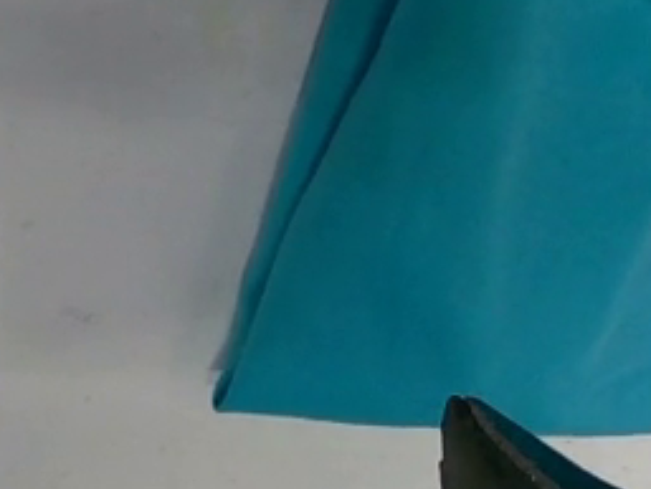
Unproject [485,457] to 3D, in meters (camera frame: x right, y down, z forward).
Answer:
(0.020, 0.027, 0.127)

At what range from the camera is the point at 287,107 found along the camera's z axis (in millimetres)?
246

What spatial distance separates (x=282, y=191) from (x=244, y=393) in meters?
0.060

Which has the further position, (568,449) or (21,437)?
(568,449)

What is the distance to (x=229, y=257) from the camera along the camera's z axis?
0.262 m

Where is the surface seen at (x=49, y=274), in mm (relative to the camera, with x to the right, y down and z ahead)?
(-69, 8, 244)

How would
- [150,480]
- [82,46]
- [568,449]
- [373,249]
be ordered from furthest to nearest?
[568,449] → [150,480] → [373,249] → [82,46]

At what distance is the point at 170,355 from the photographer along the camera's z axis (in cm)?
27.2

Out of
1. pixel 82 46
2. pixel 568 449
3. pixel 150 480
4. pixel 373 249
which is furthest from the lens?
pixel 568 449

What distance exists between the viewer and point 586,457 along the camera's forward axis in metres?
0.369

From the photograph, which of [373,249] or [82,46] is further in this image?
[373,249]

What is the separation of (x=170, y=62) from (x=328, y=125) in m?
0.044

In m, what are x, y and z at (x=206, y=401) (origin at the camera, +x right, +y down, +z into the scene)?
(-0.035, 0.046, 0.286)

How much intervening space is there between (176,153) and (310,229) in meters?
0.040

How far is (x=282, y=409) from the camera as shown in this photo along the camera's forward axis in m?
0.284

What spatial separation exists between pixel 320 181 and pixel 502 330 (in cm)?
8.4

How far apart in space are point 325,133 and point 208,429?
0.324ft

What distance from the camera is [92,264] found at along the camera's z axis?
24.7 centimetres

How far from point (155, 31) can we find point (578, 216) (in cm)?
13.2

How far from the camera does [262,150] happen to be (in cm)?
24.9

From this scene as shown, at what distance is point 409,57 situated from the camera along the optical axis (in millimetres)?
238

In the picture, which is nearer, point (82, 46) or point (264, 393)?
point (82, 46)

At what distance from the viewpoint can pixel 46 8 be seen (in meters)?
0.211
